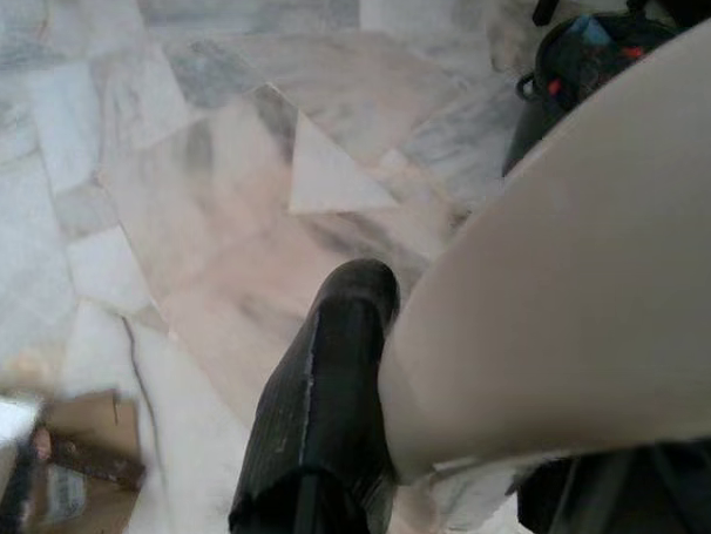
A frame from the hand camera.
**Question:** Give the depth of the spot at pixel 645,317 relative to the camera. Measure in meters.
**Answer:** Approximately 0.058 meters.

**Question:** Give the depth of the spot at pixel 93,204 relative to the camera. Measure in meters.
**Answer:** Approximately 0.884 meters.

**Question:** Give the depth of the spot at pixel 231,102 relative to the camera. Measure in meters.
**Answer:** Approximately 0.988 meters.

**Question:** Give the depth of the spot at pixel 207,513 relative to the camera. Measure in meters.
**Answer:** Approximately 0.669 meters.

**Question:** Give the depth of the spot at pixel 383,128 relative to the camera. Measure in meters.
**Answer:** Approximately 0.963 meters.

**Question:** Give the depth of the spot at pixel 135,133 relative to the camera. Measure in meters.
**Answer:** Approximately 0.952 meters.

